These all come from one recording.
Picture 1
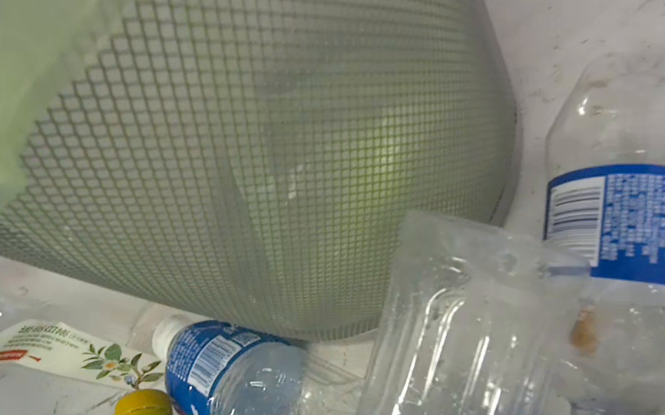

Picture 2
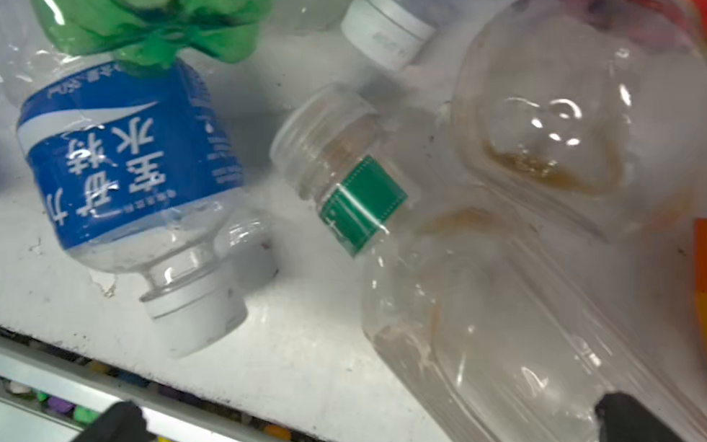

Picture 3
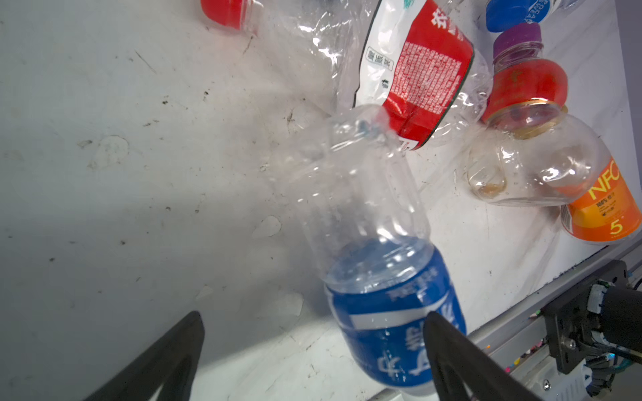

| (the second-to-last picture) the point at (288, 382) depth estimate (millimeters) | 212 |
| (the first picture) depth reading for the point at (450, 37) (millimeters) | 204 |
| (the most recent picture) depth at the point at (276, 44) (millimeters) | 139 |
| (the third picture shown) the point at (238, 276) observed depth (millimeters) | 128 |
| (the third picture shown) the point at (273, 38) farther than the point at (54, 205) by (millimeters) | 38 |
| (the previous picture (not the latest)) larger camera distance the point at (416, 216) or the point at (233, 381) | point at (233, 381) |
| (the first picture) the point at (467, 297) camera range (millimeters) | 176 |
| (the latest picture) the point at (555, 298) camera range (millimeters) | 262 |
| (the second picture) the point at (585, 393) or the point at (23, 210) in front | point at (585, 393) |
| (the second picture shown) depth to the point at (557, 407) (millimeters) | 149 |
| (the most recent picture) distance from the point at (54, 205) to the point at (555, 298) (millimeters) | 441 |
